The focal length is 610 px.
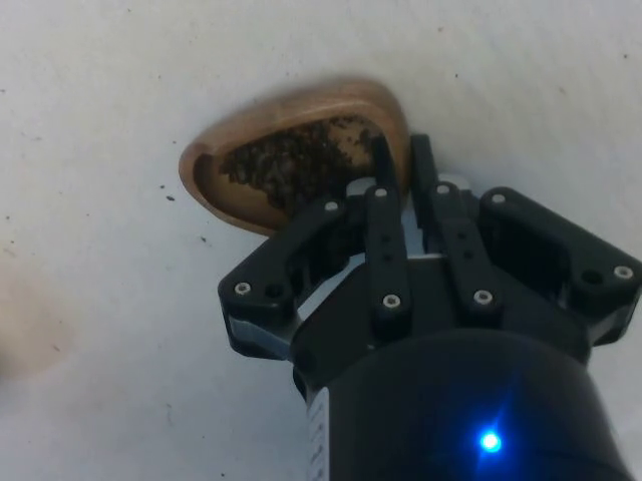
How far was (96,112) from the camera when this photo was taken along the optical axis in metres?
0.27

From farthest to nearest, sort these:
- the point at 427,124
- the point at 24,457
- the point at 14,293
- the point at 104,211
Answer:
the point at 24,457 > the point at 14,293 > the point at 104,211 > the point at 427,124

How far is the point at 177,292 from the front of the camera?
32.7 centimetres

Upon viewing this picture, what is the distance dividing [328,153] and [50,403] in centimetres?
26.2

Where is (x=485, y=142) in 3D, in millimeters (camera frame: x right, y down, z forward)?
(69, -46, 261)

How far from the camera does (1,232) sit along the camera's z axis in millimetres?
310

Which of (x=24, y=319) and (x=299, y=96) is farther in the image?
(x=24, y=319)

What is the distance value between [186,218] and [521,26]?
6.69 inches

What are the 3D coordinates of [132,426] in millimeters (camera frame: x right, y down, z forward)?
(-125, 115, 404)

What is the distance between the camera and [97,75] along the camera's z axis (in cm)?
25.4

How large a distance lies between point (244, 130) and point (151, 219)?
84mm

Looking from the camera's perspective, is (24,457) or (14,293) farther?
(24,457)

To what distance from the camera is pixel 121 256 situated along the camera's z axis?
31.4 cm

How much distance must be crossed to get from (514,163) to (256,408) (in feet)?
0.72

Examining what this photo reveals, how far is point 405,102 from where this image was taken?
0.826 feet

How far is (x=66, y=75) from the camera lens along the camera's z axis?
0.26 metres

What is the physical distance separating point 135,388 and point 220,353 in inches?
2.61

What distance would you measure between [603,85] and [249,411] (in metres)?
0.27

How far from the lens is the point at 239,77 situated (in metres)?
0.25

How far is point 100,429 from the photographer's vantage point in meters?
0.41

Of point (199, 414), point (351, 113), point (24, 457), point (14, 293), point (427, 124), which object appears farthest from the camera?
point (24, 457)

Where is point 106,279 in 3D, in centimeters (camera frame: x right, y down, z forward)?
(-11.4, 1.5, 32.5)

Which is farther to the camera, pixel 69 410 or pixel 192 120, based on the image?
pixel 69 410
